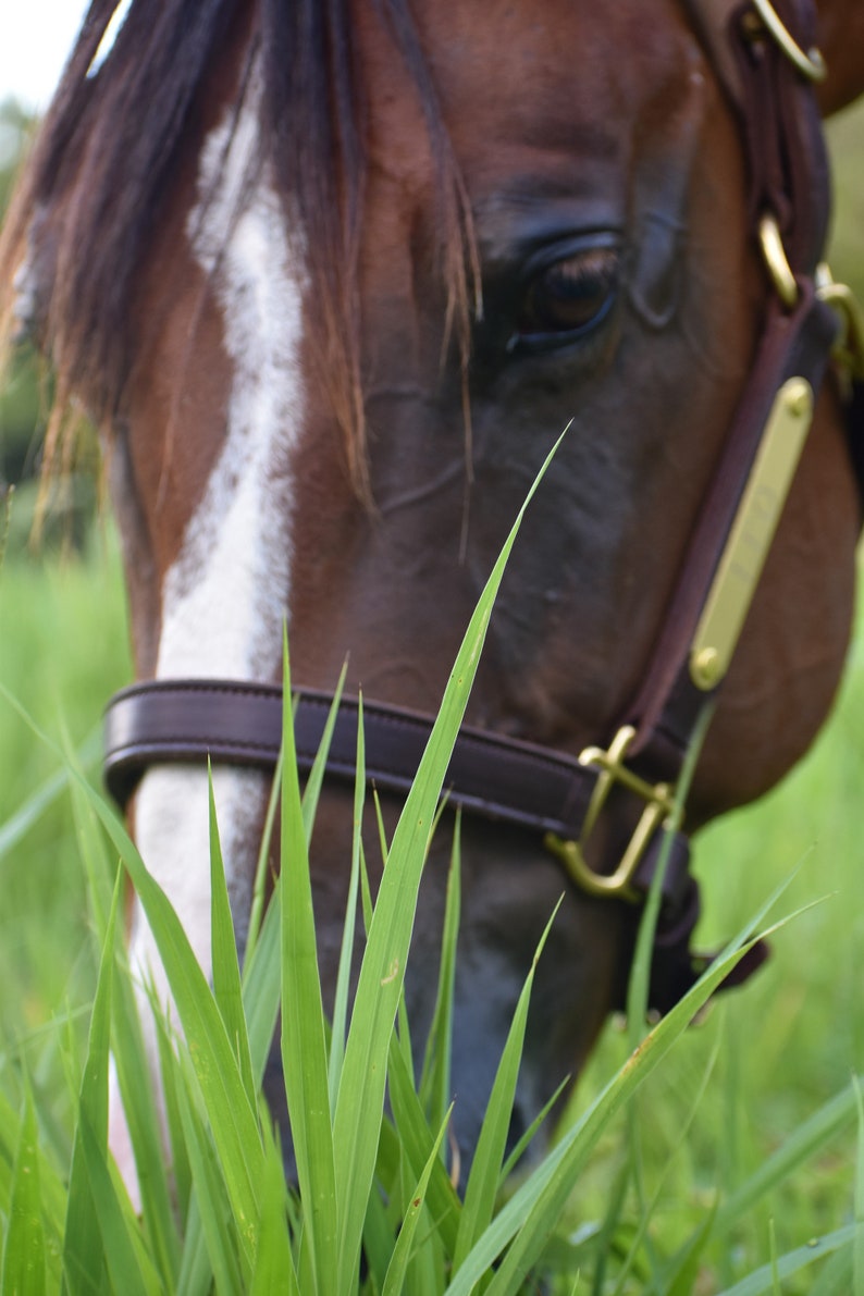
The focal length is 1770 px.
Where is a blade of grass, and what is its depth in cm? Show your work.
Location: (398, 942)
Opposite edges: (340, 1286), (553, 449)
Span in the image = sqrt((553 - 340)^2 + (1286 - 449)^2) = 864 px
Physical span ≈ 20.9 cm
Depth = focal length * physical span / span in the image = 1770 * 20.9 / 864 = 42.8 cm
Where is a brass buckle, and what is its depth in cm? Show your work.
Location: (594, 807)
Opposite edges: (596, 895), (633, 728)
Span in the image = sqrt((633 - 596)^2 + (895 - 728)^2) = 171 px
Physical span ≈ 5.9 cm
Depth = focal length * physical span / span in the image = 1770 * 5.9 / 171 = 61.1 cm
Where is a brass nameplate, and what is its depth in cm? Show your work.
Location: (750, 534)
Opposite edges: (699, 687), (804, 379)
Span in the image = sqrt((804 - 699)^2 + (687 - 379)^2) = 325 px
Physical span ≈ 11.8 cm
Depth = focal length * physical span / span in the image = 1770 * 11.8 / 325 = 64.3 cm
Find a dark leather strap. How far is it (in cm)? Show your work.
Location: (385, 741)
Opposite edges: (110, 705), (686, 840)
Span in the image = sqrt((686 - 110)^2 + (840 - 705)^2) = 592 px
Physical span ≈ 18.6 cm
Depth = focal length * physical span / span in the image = 1770 * 18.6 / 592 = 55.6 cm
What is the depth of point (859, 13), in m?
0.689
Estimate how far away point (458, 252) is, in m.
0.558
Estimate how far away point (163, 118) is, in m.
0.594
